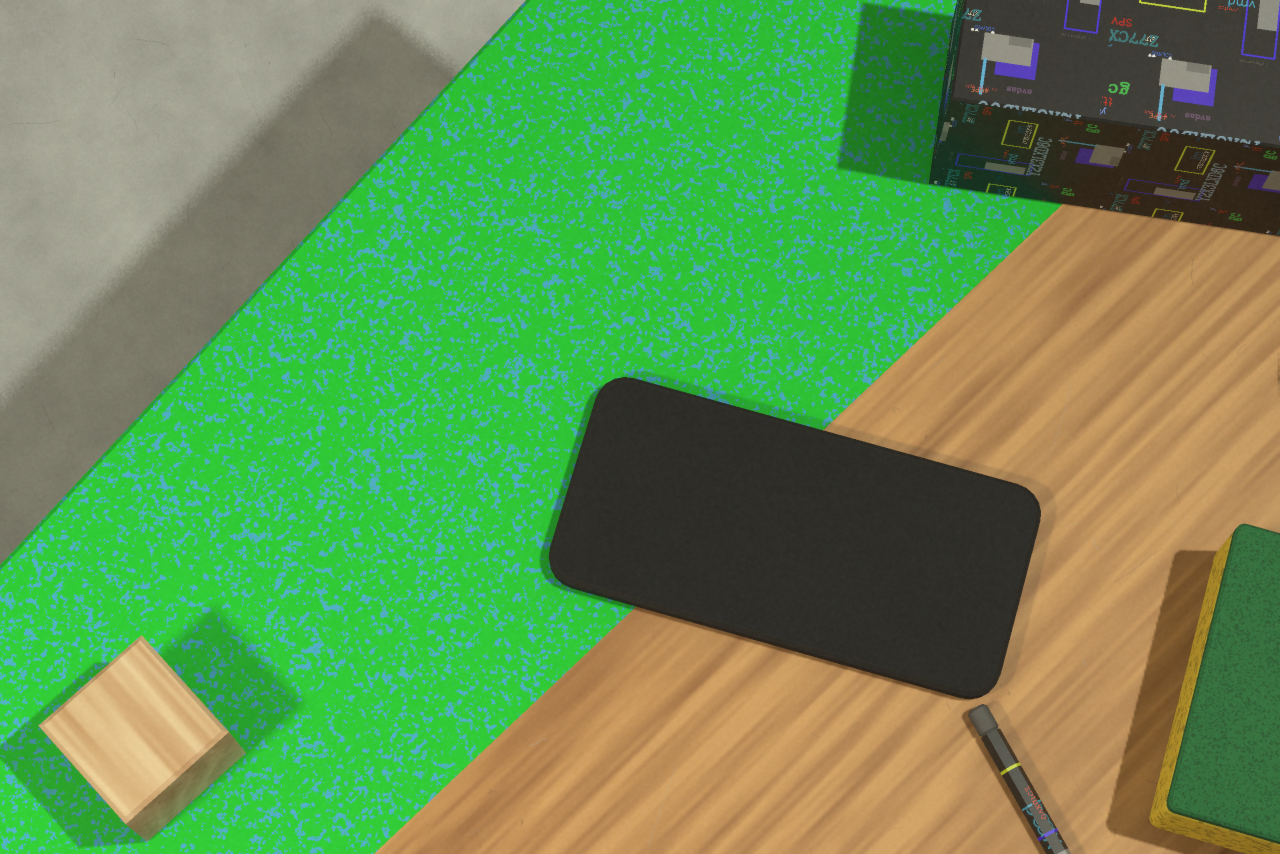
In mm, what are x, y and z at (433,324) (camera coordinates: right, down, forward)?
(-70, -35, 972)

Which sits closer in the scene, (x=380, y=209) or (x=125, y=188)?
(x=380, y=209)

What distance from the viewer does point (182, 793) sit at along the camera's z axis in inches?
35.77

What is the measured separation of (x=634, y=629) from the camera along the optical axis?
0.942m

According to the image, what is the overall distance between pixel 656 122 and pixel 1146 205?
170mm

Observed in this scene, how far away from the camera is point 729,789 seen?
0.927 m

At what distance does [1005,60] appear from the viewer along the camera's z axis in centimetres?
91.5

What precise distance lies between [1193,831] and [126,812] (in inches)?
13.22

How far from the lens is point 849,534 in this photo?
94.2cm

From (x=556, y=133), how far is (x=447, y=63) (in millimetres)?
730

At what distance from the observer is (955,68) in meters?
0.915

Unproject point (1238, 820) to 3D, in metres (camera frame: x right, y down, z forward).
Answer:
(0.185, 0.122, 0.886)

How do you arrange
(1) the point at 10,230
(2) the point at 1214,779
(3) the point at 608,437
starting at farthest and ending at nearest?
(1) the point at 10,230, (3) the point at 608,437, (2) the point at 1214,779

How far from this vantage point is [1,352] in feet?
5.439

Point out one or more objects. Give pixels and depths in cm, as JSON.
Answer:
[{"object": "cube", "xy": [142, 739], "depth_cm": 89.1}]

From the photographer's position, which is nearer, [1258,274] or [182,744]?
[182,744]

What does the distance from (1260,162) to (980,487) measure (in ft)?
0.456

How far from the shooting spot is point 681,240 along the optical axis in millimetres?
980
